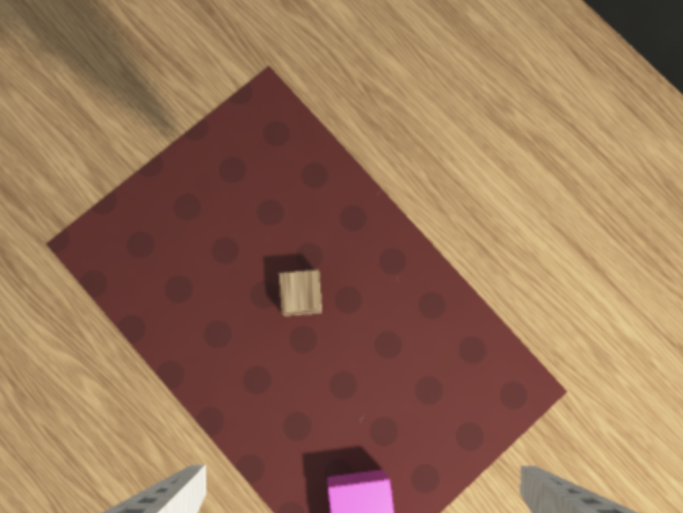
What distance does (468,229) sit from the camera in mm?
471

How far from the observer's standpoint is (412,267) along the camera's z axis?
18.21 inches

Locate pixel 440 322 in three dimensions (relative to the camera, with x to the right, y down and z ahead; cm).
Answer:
(7.8, 5.3, 45.4)

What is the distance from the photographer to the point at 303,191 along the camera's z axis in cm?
47.2

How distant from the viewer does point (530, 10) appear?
1.678ft

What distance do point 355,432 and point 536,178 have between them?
9.91 inches

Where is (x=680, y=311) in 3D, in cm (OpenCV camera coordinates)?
(27.2, 4.4, 46.2)

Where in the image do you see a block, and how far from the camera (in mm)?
(299, 293), 426 mm

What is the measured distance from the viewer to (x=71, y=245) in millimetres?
458

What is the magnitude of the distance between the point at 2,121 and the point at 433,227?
0.357 metres

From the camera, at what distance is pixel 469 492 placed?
1.408 ft

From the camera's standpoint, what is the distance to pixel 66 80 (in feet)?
1.596

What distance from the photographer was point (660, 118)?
0.495 meters
